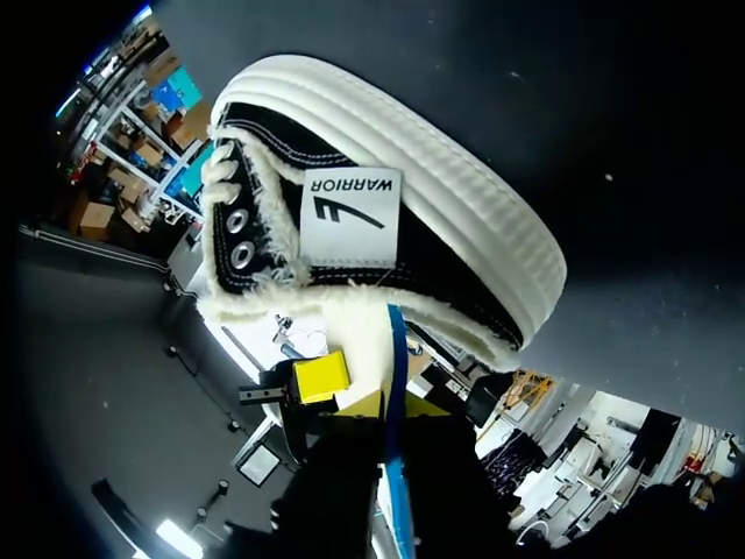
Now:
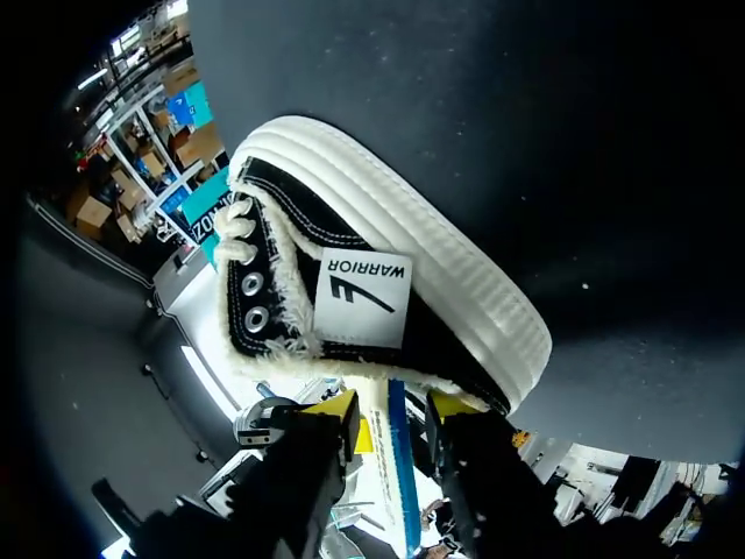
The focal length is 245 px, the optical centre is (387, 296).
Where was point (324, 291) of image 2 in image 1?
[308, 214]
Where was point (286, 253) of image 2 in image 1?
[269, 183]
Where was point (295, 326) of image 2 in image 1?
[281, 255]
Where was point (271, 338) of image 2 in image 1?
[258, 271]
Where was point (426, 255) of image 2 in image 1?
[416, 165]
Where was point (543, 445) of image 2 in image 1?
[565, 395]
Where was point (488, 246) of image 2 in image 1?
[489, 149]
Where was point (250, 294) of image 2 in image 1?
[236, 231]
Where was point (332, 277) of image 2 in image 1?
[315, 198]
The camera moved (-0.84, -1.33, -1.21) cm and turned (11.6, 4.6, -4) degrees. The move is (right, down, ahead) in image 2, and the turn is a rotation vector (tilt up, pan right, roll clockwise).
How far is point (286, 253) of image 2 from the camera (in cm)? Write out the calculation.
In image 1: (269, 183)
Lens distortion: too large to triangulate
Depth: about 10.2 cm
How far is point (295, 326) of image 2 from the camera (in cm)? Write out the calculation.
In image 1: (281, 255)
Lens distortion: too large to triangulate
Depth: about 9.1 cm
